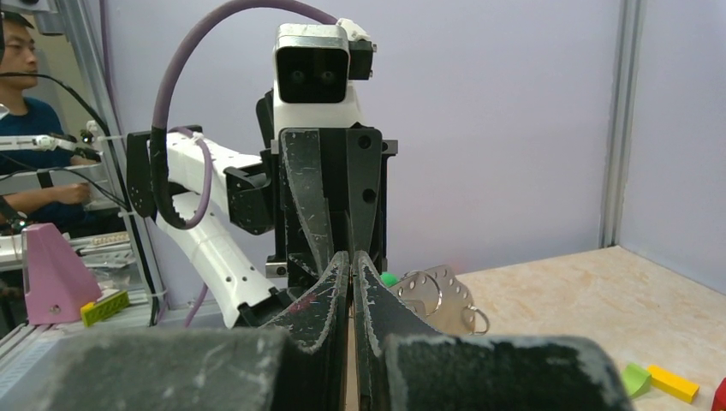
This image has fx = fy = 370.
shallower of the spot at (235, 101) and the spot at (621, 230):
The spot at (235, 101)
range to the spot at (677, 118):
696 millimeters
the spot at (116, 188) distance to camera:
665 millimeters
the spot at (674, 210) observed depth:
725 millimeters
